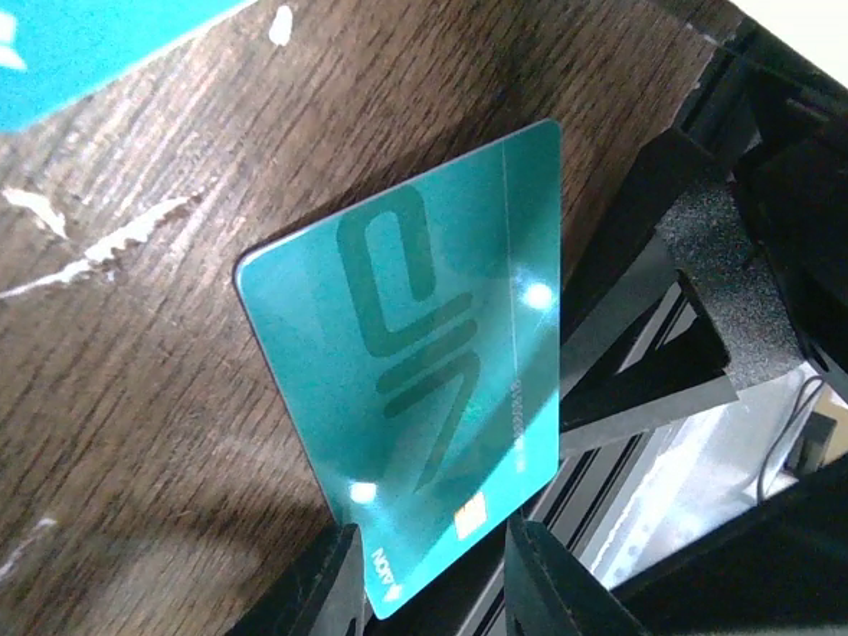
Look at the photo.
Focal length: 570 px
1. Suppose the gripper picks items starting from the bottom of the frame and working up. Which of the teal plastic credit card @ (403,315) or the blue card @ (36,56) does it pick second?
the blue card
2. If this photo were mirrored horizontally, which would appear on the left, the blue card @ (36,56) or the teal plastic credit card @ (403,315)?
the teal plastic credit card
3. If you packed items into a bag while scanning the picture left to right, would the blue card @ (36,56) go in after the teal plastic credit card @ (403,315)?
no
